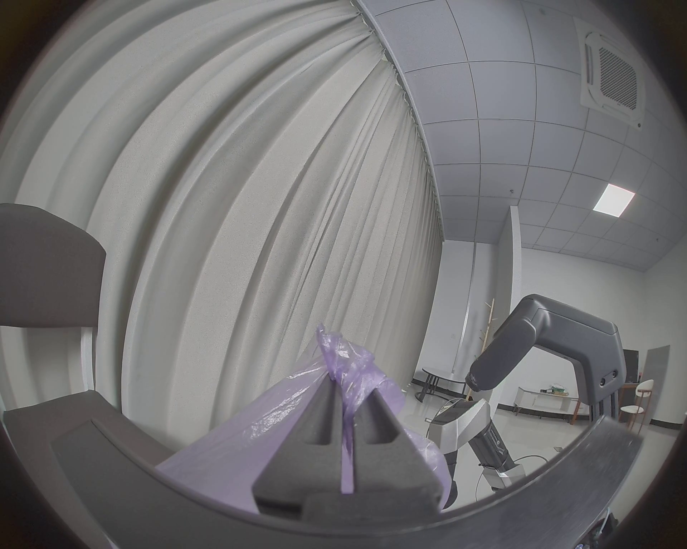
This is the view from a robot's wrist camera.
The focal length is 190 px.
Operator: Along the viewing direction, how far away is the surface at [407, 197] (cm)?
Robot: Around 140.2cm
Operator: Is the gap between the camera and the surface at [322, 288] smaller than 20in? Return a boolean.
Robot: False
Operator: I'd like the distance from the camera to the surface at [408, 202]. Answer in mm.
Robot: Around 1423mm
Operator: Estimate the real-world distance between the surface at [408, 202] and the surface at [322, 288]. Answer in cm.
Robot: Around 114.4cm
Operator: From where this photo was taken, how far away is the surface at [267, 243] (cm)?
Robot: Around 51.8cm
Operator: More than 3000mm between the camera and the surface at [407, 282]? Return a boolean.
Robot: False
